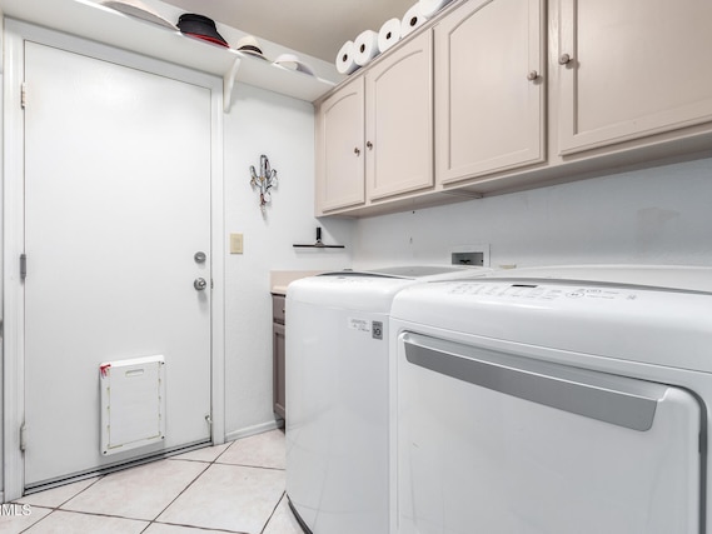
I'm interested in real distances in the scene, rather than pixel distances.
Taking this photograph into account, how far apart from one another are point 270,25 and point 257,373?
1.98 meters

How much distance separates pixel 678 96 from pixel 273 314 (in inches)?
75.1

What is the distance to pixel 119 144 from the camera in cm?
167

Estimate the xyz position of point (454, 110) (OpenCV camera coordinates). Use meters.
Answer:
(0.39, -0.63, 1.44)

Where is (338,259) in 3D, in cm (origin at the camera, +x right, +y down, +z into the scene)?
(-12, -5, 241)

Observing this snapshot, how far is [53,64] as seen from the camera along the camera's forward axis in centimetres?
152

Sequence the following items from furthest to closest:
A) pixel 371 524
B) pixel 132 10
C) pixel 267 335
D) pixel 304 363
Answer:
pixel 267 335 → pixel 132 10 → pixel 304 363 → pixel 371 524

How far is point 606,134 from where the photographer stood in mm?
1069

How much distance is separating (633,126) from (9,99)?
2259 mm

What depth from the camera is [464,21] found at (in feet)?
4.58

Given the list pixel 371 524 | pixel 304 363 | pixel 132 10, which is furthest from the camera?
pixel 132 10

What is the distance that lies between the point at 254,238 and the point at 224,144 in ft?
1.79

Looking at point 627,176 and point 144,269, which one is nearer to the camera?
point 627,176

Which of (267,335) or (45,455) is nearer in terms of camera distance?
(45,455)

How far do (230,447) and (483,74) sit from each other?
211cm

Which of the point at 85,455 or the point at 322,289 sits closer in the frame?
the point at 322,289

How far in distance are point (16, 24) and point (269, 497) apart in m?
2.25

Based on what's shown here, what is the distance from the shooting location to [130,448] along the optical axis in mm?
1641

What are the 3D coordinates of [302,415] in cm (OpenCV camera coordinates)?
(-19, 53, 125)

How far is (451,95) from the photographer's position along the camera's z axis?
1.46m

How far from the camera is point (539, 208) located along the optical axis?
1539 millimetres

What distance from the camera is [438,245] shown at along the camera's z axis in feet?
6.35

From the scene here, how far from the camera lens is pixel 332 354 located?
109 centimetres
